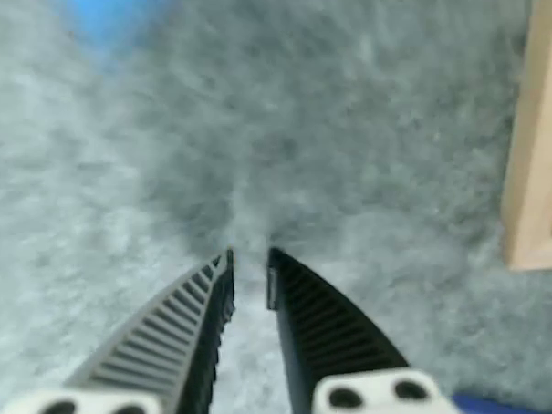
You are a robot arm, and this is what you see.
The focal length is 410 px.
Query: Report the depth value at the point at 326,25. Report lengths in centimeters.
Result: The camera is 9.3 centimeters from the point at 326,25.
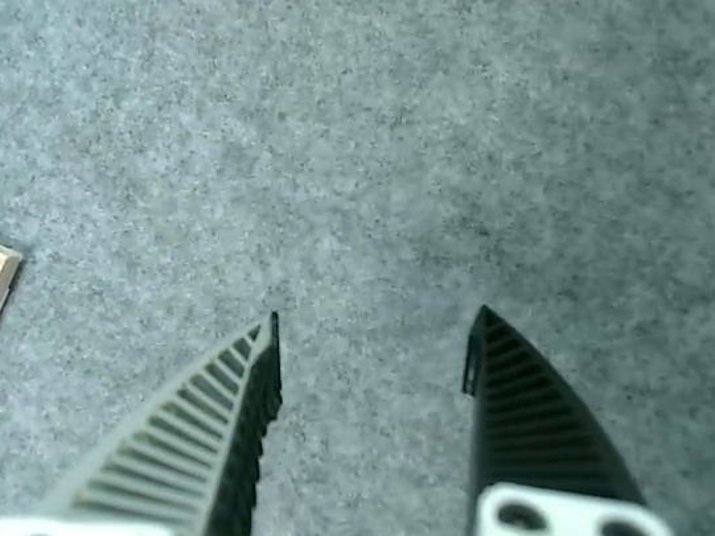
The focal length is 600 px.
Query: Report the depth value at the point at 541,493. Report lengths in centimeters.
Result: The camera is 8.1 centimeters from the point at 541,493.
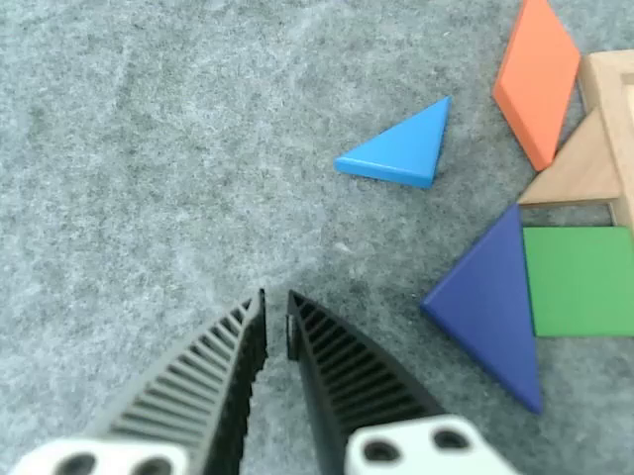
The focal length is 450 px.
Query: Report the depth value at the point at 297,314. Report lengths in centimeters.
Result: The camera is 12.2 centimeters from the point at 297,314.
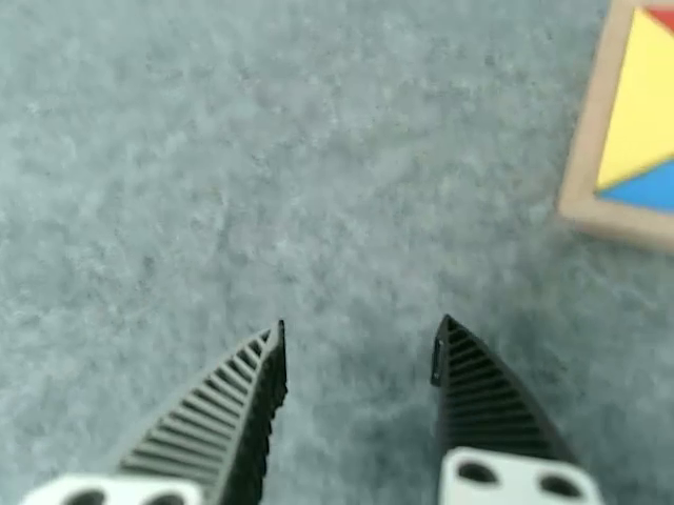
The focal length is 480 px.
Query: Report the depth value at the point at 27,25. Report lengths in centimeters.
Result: The camera is 23.0 centimeters from the point at 27,25.
